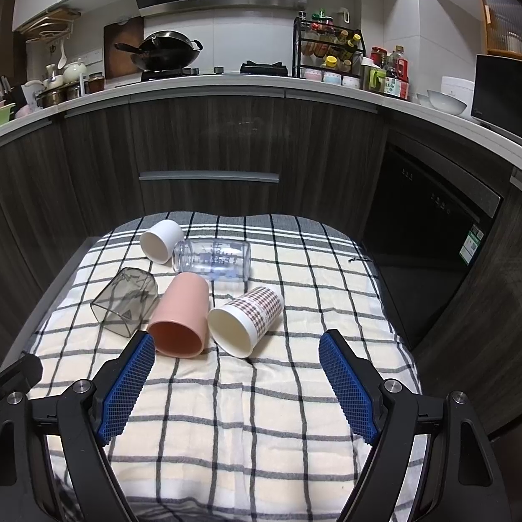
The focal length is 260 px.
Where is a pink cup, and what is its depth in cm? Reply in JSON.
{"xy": [179, 313], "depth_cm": 29.5}
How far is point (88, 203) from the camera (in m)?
1.10
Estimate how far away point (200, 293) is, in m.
0.34
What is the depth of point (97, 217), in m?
1.16
